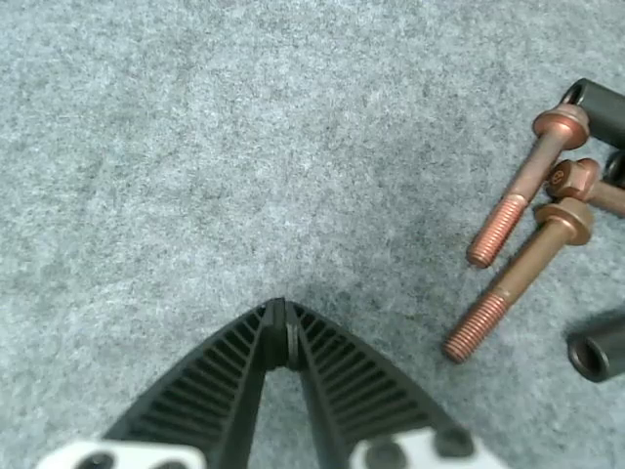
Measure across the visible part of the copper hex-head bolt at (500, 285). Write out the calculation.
Physical size ≈ 7.0 cm
Edges: (450, 335), (585, 204)
Size in the image = √((585 - 450)² + (335 - 204)²) = 188 px
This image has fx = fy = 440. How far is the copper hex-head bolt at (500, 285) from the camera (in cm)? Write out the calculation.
Distance = focal length · physical size / size in the image = 440 · 7.0 / 188 = 16.4 cm
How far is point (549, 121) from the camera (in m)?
0.18
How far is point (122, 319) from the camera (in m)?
0.15
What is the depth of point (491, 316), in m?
0.16
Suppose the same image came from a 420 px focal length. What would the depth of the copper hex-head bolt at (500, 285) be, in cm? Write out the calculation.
Distance = focal length · physical size / size in the image = 420 · 7.0 / 188 = 15.6 cm
